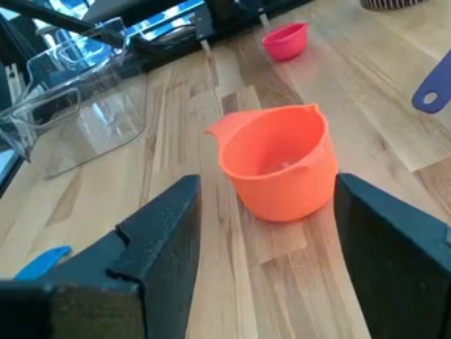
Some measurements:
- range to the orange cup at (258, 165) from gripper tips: 24.5 cm
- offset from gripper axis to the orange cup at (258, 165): right 0.9 cm and down 10.3 cm
